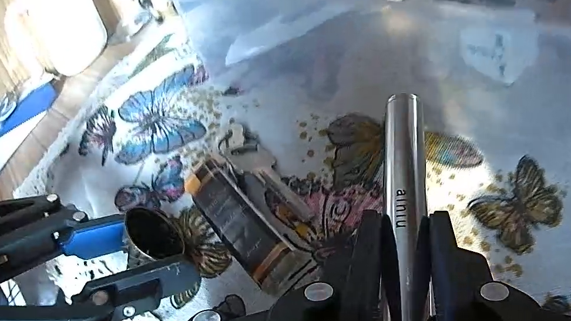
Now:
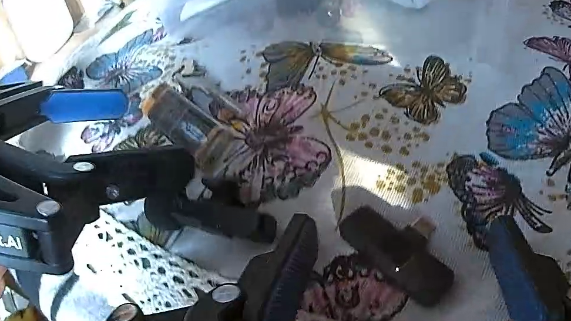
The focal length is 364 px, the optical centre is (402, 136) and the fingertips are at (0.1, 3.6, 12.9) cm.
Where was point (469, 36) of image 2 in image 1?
[566, 133]
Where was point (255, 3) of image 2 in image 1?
[314, 51]
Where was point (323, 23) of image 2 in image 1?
[397, 88]
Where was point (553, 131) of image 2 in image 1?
out of view
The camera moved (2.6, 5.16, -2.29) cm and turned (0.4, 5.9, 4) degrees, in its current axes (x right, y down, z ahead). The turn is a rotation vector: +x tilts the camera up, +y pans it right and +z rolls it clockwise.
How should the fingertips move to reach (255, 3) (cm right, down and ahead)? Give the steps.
Match in image 1: (314, 51)
Lens distortion: too large to triangulate
Estimated depth: about 20.0 cm
Right of the camera: about -9.1 cm
Down from the camera: about -8.2 cm
From the fingertips = (right, down, depth) - fingertips = (-9.1, -8.2, 20.0) - (0.1, 3.6, 12.9) = (-9.2, -11.8, 7.1) cm
If I closed now, would that point be between the fingertips? no
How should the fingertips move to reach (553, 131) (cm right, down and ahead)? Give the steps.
Match in image 1: out of view, so can't triangulate
Estimated depth: about 15.8 cm
Right of the camera: about 6.9 cm
Down from the camera: about -0.2 cm
From the fingertips = (right, down, depth) - fingertips = (6.9, -0.2, 15.8) - (0.1, 3.6, 12.9) = (6.8, -3.8, 2.9) cm
If I closed now, would that point be between the fingertips? no
